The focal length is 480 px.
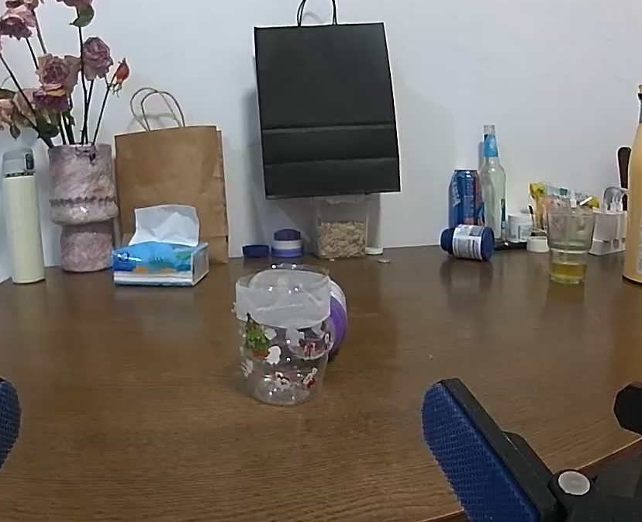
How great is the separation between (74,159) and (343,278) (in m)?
0.509

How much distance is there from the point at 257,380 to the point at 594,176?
1.194 metres

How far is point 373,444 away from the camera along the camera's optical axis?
0.953 feet

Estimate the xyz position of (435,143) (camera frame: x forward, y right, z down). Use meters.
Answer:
(1.027, 0.262, -0.254)

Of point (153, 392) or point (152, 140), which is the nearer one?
point (153, 392)

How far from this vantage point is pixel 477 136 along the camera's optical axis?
1.048 meters

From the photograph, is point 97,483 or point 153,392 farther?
point 153,392

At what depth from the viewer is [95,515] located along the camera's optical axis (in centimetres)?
20.4

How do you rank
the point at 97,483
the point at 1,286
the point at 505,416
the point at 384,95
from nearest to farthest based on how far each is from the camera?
1. the point at 97,483
2. the point at 505,416
3. the point at 1,286
4. the point at 384,95

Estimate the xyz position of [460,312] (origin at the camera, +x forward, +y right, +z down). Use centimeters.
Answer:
(56.8, 17.2, 6.2)

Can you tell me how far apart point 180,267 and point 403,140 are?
1.878 ft

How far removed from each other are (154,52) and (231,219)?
379mm

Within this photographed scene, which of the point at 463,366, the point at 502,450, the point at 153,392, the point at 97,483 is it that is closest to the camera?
the point at 502,450

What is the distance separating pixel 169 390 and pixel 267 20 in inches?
31.65

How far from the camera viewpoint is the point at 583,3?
1070 millimetres

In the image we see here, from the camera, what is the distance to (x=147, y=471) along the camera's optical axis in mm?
250

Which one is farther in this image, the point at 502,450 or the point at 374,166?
the point at 374,166

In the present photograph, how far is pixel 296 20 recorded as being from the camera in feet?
2.982

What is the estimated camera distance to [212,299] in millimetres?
636

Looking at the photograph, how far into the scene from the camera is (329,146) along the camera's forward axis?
2.767 feet

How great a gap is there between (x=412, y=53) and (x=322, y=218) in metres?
0.433

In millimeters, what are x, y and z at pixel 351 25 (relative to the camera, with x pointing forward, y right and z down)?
(809, 72, -428)

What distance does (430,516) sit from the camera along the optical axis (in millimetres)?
219
